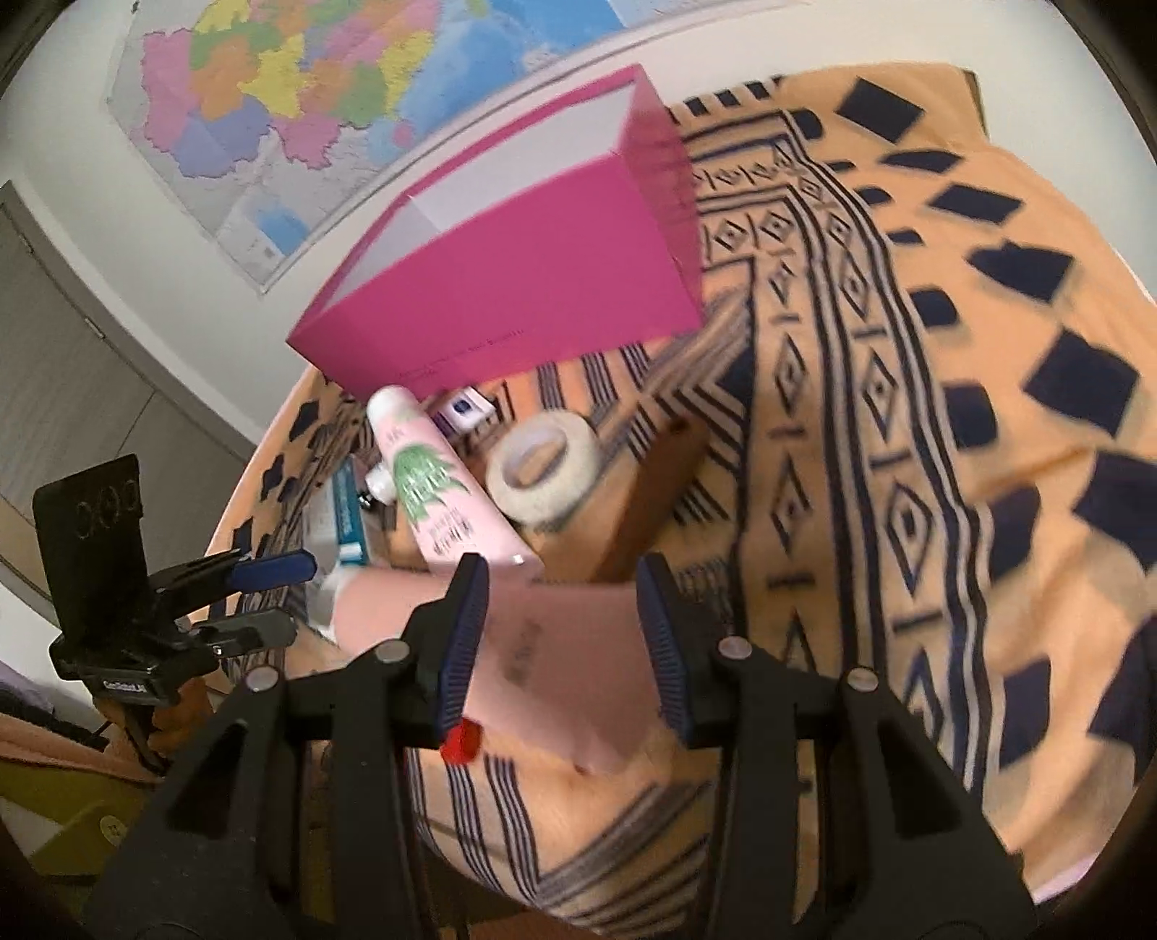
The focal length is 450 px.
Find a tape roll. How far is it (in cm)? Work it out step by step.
Position in the image: (536, 504)
Endpoints: (500, 510), (587, 423)
Span in pixels = sqrt((587 - 500)^2 + (510 - 423)^2) = 123 px
True span: about 5.8 cm
Distance = focal length * true span / span in pixels = 450 * 5.8 / 123 = 21.2 cm
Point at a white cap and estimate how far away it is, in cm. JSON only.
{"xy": [380, 484], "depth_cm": 26.2}
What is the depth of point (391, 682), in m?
0.070
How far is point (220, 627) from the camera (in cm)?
13.8
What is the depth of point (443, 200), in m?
0.417
